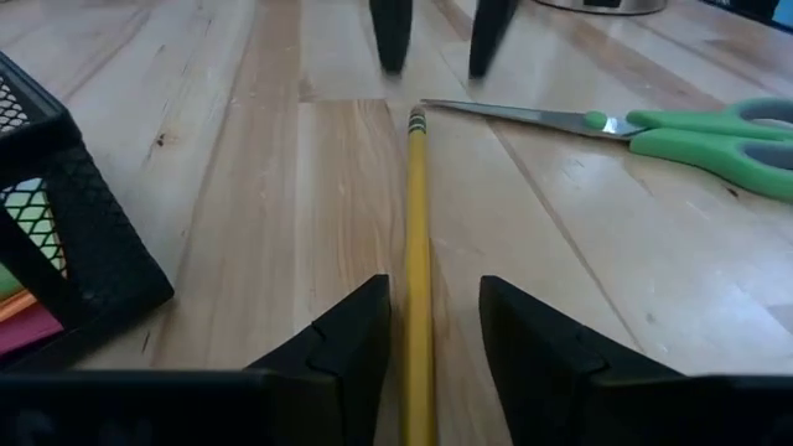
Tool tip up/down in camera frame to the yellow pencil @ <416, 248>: up
